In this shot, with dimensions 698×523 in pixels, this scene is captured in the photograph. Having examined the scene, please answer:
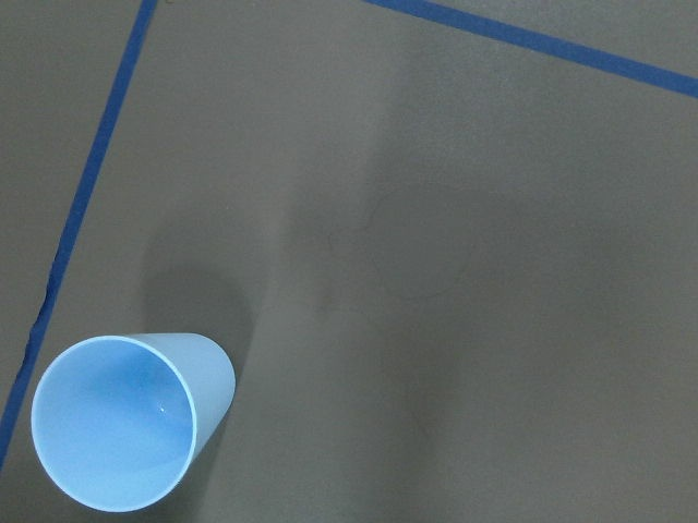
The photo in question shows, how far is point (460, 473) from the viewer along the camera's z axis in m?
0.286

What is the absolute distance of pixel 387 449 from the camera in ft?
0.951

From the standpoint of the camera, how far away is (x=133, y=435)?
0.882 ft

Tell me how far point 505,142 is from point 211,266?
18.6 centimetres

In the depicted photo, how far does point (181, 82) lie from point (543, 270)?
0.240m

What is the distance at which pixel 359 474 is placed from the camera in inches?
11.47

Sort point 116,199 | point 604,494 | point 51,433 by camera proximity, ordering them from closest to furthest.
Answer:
point 51,433, point 604,494, point 116,199

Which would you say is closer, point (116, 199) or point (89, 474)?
point (89, 474)

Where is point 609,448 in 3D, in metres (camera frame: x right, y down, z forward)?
(0.144, 0.105, 0.278)

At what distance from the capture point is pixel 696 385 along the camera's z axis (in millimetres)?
274

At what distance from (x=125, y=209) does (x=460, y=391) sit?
0.227m

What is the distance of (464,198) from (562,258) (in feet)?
0.210

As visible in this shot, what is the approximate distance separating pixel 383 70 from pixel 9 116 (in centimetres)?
23.6

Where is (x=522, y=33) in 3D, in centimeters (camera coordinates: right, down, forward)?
(9.8, -12.8, 28.4)

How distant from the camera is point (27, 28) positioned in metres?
0.315

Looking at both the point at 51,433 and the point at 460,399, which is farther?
the point at 460,399

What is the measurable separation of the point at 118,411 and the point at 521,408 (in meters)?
0.221

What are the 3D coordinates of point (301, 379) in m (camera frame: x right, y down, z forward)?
(-0.028, 0.070, 0.295)

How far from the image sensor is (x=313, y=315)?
0.295 meters

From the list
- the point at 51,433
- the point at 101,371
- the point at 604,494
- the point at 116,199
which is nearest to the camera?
the point at 51,433

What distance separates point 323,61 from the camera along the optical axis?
0.970 feet

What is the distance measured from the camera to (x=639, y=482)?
0.906ft

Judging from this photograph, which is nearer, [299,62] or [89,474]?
[89,474]
